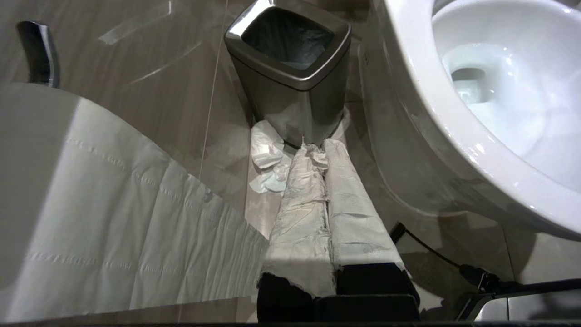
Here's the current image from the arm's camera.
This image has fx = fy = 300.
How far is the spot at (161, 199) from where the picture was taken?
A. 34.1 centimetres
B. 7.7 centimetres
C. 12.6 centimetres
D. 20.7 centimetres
D.
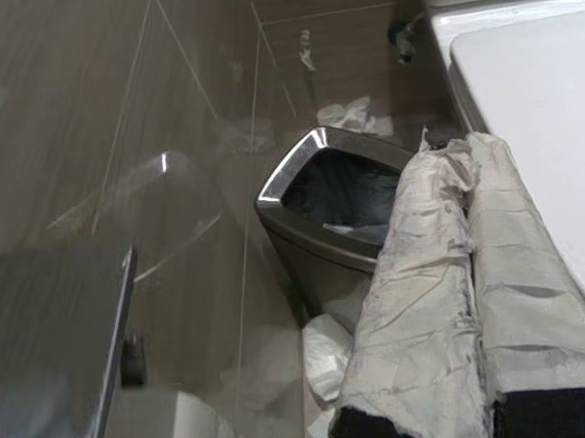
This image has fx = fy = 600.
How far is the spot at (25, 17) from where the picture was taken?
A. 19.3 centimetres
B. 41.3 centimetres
B.
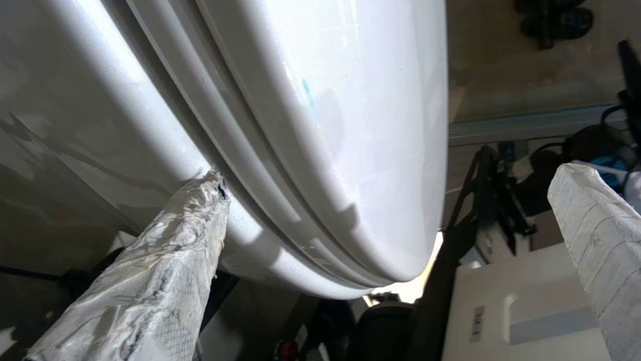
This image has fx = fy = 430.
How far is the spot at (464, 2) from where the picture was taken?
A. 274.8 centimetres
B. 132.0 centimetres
B.
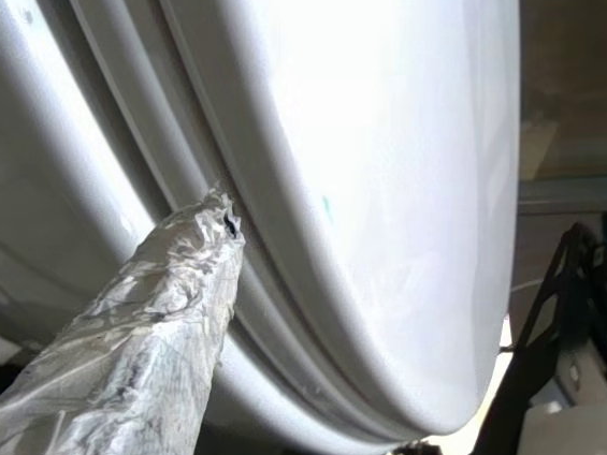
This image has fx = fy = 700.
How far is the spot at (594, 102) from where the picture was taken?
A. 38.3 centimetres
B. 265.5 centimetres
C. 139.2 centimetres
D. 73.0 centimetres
C.
